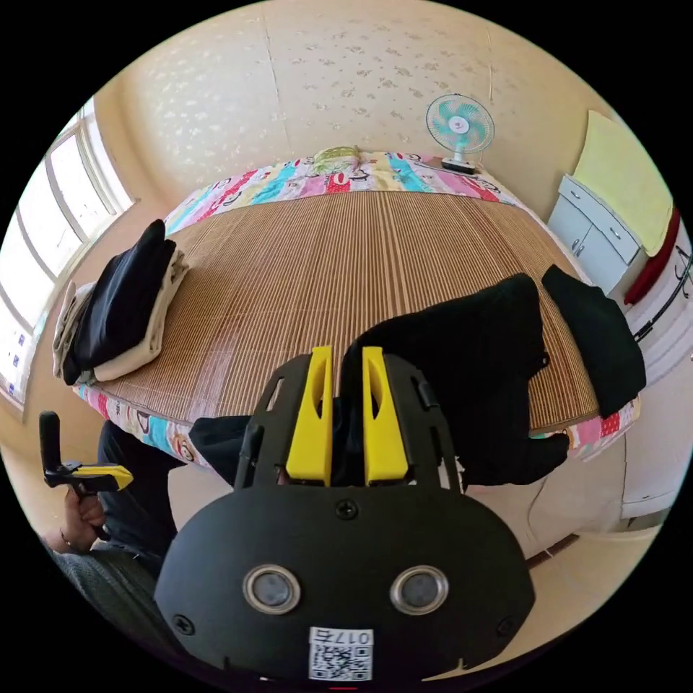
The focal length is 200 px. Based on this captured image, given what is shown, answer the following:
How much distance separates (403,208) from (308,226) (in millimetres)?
280

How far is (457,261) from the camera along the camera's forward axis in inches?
14.63

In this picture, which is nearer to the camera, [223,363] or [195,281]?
[223,363]

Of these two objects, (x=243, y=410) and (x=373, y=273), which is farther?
(x=373, y=273)

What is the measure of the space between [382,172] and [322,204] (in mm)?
402

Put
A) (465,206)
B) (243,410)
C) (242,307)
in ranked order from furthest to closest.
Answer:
(465,206) → (242,307) → (243,410)

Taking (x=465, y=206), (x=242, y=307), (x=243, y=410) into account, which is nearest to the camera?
(x=243, y=410)

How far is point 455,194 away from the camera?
52.8cm

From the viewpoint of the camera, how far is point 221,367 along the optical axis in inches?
11.93

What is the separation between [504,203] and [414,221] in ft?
1.556

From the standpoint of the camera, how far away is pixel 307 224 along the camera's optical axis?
47.7 cm

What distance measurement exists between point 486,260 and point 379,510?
50.9cm

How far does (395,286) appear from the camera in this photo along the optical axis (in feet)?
1.149

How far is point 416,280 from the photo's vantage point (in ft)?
1.164

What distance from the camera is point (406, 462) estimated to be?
61 millimetres

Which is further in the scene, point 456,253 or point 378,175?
point 378,175

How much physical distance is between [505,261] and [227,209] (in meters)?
0.994

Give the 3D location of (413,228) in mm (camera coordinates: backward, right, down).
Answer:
(-436, 163, -312)

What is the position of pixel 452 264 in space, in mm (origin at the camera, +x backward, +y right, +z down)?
(-369, 219, -186)

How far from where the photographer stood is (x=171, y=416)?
0.265 meters

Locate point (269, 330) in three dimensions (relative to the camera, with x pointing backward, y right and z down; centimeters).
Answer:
(-32.7, -13.5, -3.7)

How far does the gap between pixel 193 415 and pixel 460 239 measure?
26.28 inches

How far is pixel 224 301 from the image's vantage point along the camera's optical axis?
0.378 m
